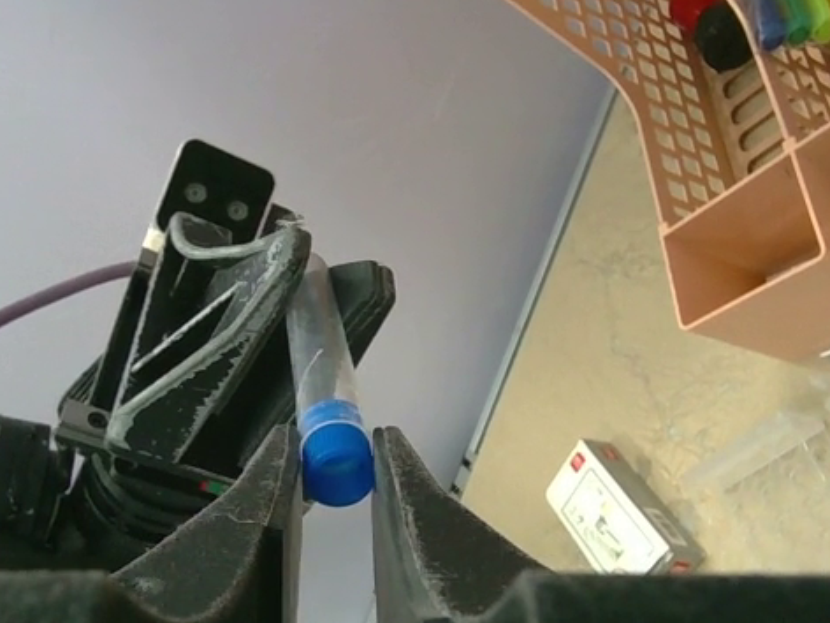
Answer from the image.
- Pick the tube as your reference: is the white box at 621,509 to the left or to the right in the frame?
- right
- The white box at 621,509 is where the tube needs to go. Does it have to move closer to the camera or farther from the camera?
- farther
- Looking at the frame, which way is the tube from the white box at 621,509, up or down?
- up
